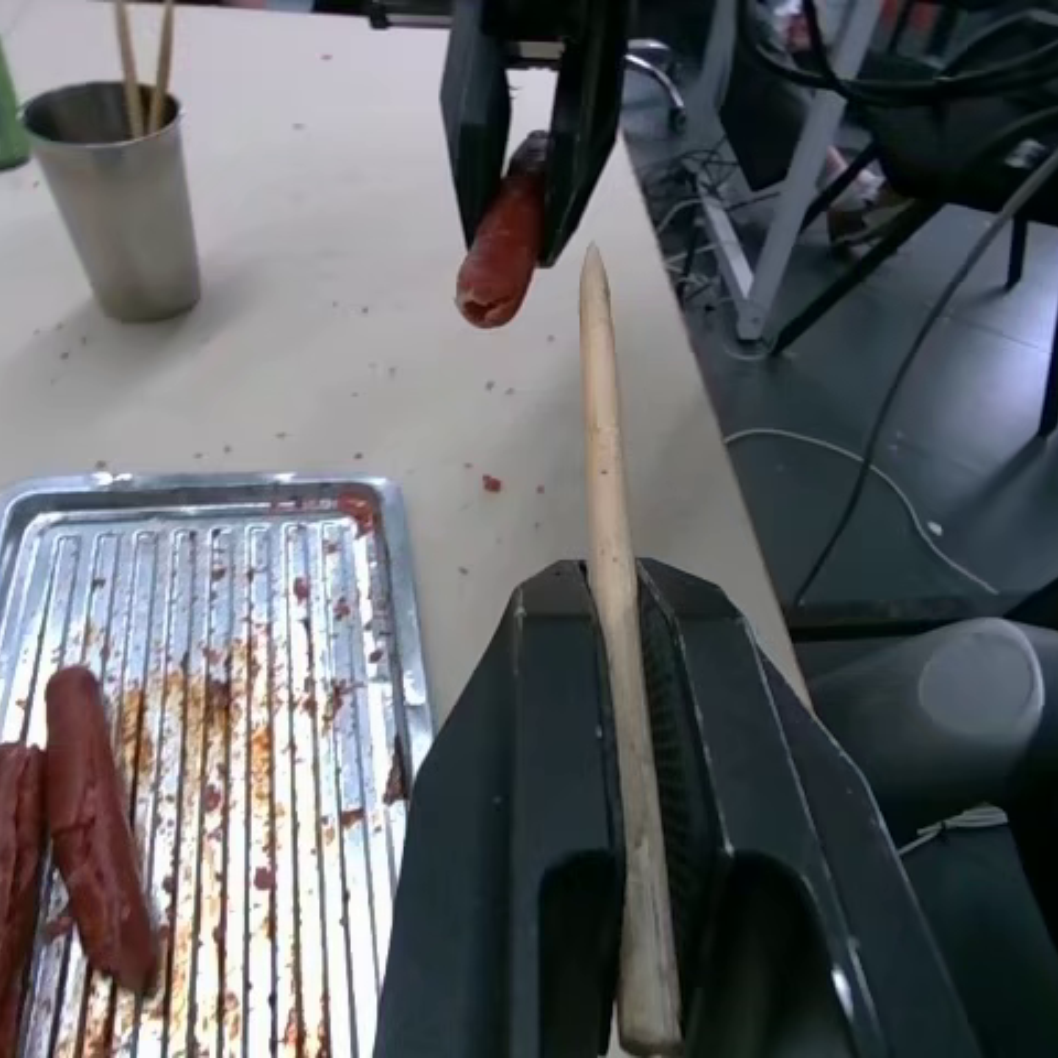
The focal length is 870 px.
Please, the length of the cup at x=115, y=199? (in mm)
My estimate is 101 mm.
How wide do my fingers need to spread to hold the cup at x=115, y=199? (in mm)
About 50 mm, judging by the image.
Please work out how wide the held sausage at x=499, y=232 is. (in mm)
14 mm wide.
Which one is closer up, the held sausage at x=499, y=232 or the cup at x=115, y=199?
The held sausage is in front.
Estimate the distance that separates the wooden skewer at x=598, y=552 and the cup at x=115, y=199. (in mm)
My estimate is 338 mm.
